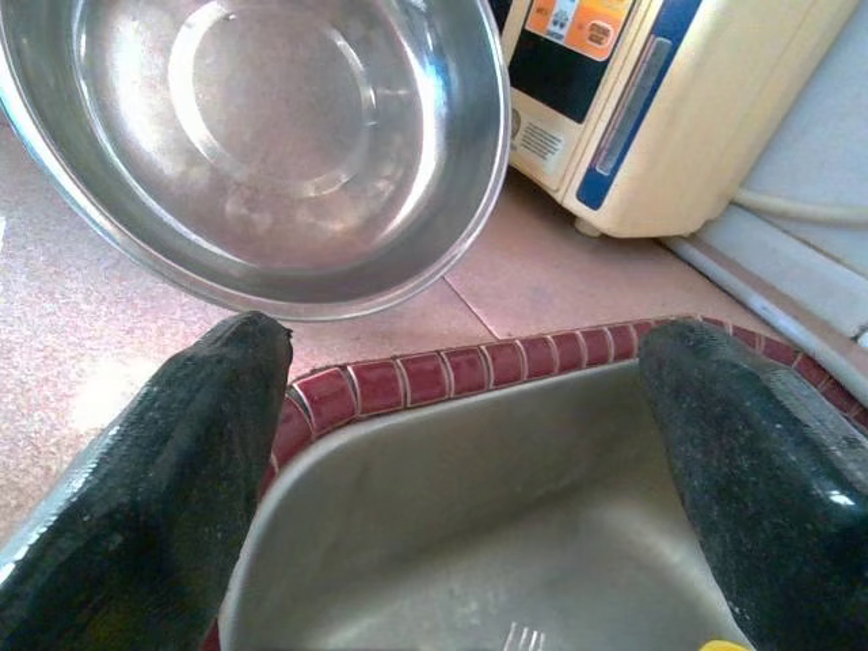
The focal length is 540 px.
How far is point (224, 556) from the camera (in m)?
0.072
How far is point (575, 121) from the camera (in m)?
0.311
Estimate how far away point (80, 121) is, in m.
0.150
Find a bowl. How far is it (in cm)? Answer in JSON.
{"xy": [296, 156], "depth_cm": 20.6}
